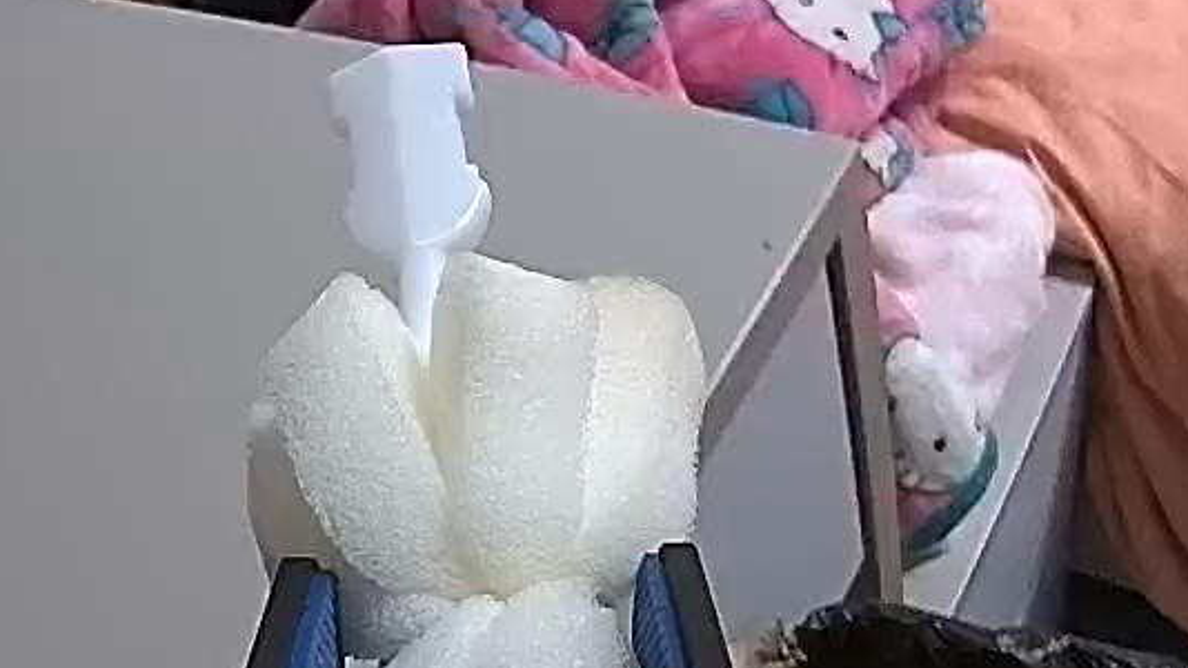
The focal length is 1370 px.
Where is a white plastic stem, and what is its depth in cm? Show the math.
Pixel: (419, 201)
Edge pixels: (346, 210), (486, 188)
Span in the image = sqrt((486 - 346)**2 + (210 - 188)**2) = 142 px
Actual span ~ 1.6 cm
Distance = focal length * actual span / span in the image = 1370 * 1.6 / 142 = 15.4 cm
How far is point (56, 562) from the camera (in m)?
0.315
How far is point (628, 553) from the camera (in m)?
0.118
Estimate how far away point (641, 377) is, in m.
0.127
